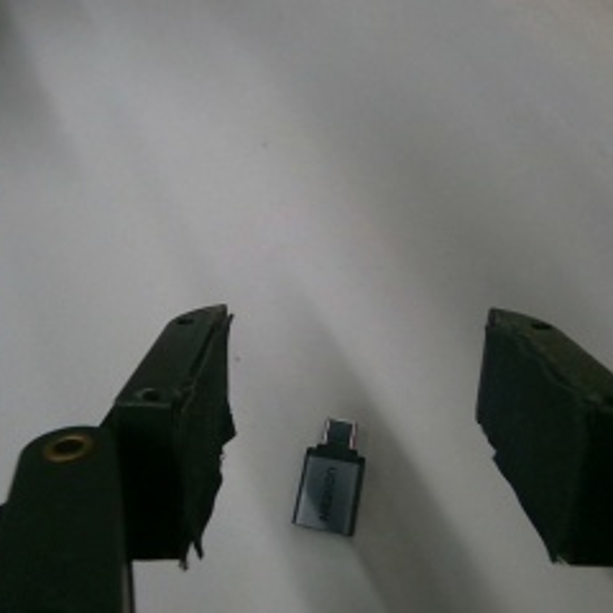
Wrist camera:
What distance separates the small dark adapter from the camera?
0.130 metres
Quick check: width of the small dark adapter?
0.013 metres
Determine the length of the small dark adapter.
0.026 metres
